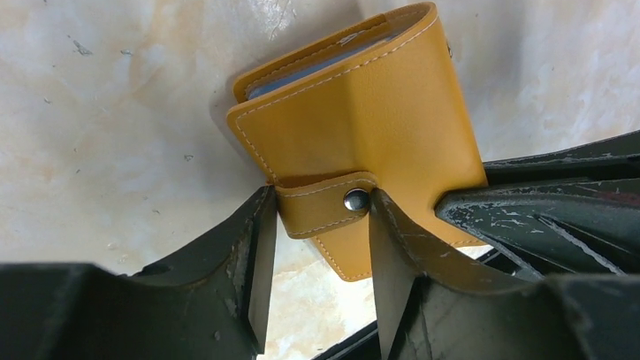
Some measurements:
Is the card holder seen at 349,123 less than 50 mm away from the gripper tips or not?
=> Yes
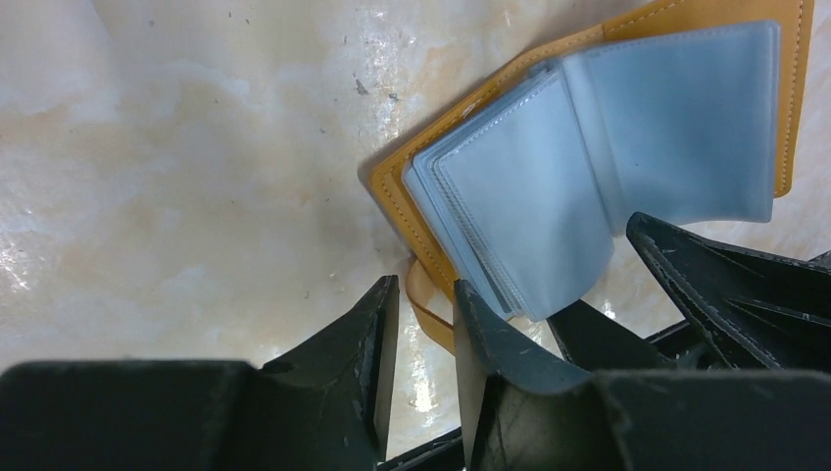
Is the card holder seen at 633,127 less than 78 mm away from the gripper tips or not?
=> No
